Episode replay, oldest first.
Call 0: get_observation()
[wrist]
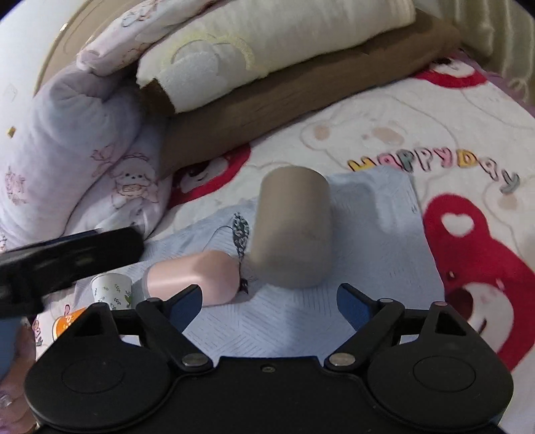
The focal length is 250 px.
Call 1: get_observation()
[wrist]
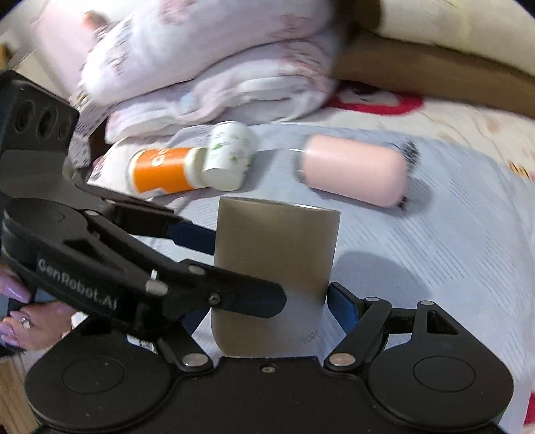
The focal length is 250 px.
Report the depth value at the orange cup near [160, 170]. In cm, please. ~33.3 cm
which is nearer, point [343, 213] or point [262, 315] point [262, 315]
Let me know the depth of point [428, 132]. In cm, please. ~29.9 cm
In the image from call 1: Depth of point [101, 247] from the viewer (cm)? ~8.2 cm
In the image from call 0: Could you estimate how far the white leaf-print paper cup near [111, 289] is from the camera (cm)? ~31.8 cm
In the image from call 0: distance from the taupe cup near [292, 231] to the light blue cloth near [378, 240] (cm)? ~10.3 cm
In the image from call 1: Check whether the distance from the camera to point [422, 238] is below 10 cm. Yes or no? no
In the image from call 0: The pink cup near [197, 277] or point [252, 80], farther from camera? point [252, 80]
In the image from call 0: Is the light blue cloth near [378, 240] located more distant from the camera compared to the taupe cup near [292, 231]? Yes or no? yes
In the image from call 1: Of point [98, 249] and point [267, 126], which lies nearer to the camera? point [98, 249]
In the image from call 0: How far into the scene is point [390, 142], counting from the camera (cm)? ~31.2 cm
